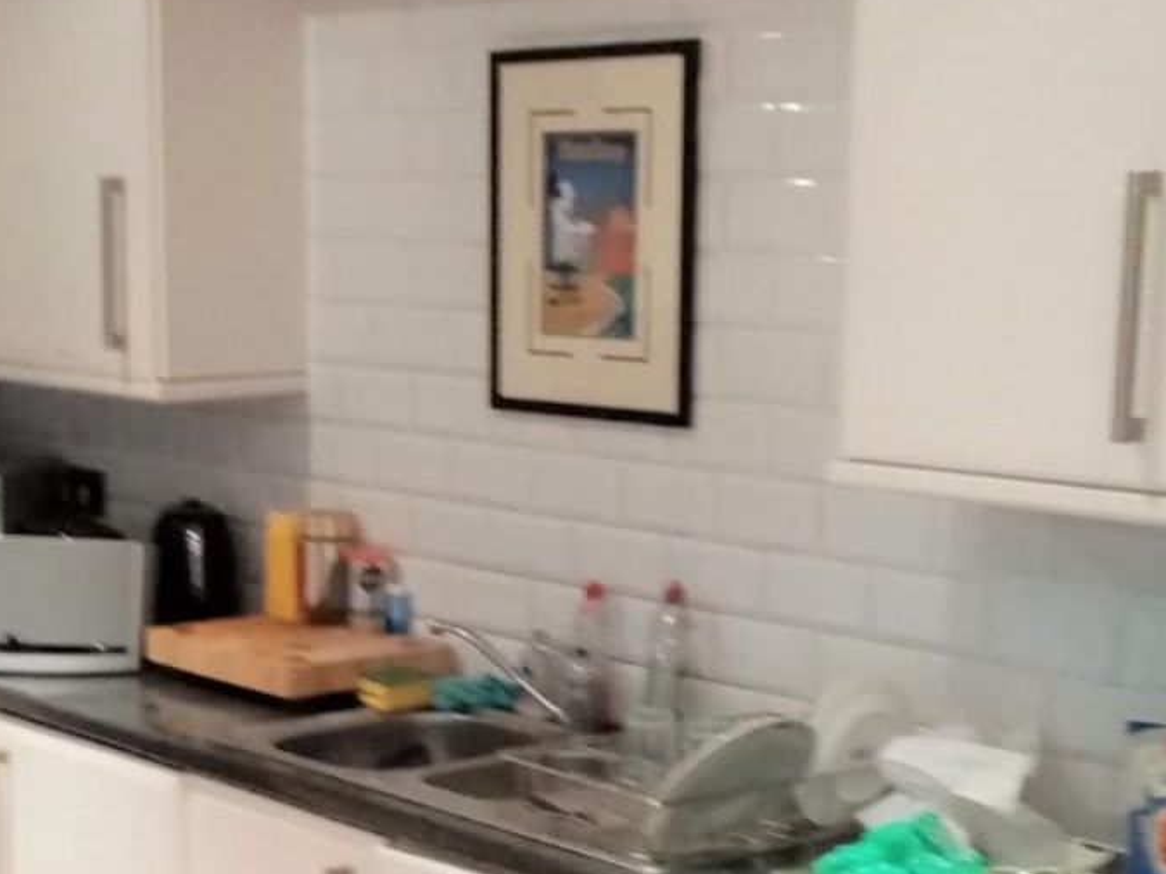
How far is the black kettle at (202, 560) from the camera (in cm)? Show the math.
Opposite edges: (196, 498), (196, 621)
Real size ≈ 21.7 cm
Size in the image = 621 − 498 = 123 px
Focal length ≈ 2570 px
Depth = focal length × real size ÷ size in the image = 2570 × 21.7 ÷ 123 = 453.4 cm
